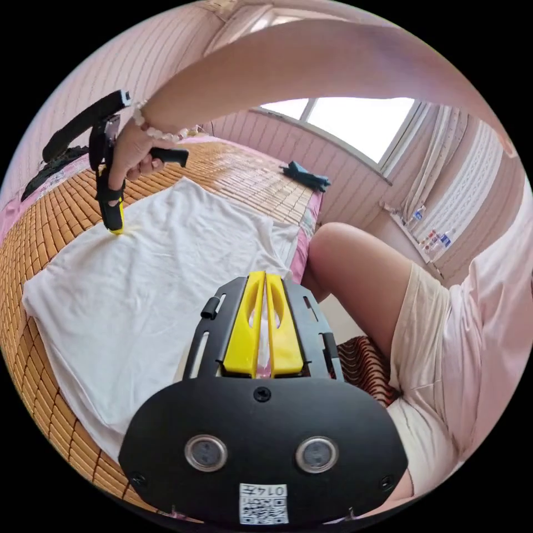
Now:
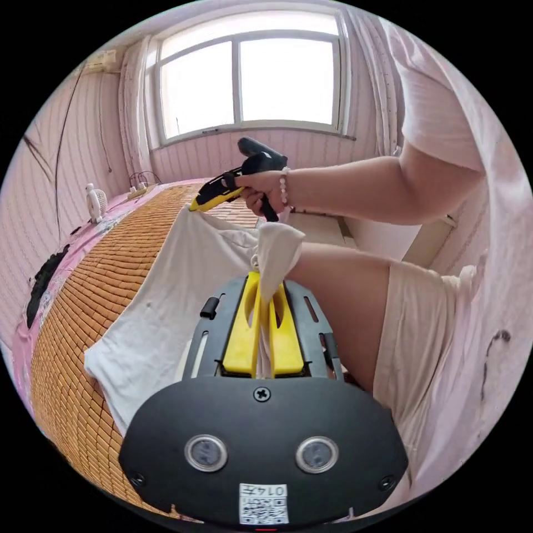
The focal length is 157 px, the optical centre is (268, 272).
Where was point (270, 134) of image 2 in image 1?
[325, 145]
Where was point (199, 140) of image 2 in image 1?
[261, 116]
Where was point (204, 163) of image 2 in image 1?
[255, 137]
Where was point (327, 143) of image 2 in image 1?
[367, 177]
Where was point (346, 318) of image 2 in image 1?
[383, 279]
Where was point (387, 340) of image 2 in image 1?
[405, 300]
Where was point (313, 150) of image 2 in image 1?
[353, 176]
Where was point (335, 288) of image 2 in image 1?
[380, 259]
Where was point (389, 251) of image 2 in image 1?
hidden
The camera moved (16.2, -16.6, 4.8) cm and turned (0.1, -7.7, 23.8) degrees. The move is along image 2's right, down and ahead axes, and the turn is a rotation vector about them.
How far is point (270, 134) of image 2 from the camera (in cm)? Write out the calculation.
In image 1: (325, 145)
Lens distortion: too large to triangulate
Estimated depth ≈ 122.3 cm
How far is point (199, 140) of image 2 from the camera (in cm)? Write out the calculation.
In image 1: (261, 116)
Lens distortion: too large to triangulate
Estimated depth ≈ 128.5 cm
